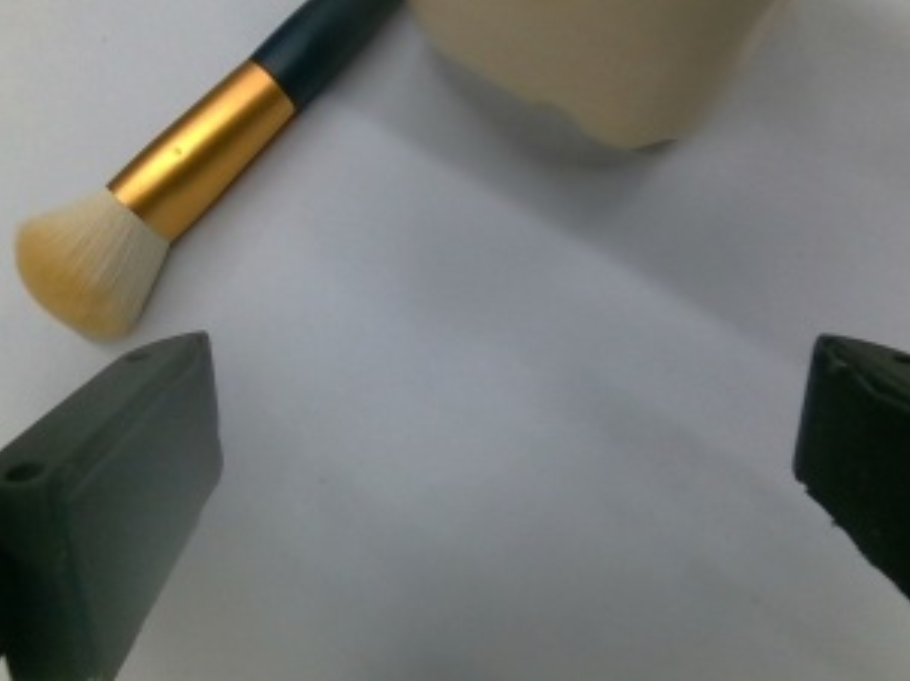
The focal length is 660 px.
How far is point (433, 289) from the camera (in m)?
0.159
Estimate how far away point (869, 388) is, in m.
0.080
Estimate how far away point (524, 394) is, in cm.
15.3
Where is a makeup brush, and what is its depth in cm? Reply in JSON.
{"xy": [92, 246], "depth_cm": 14.3}
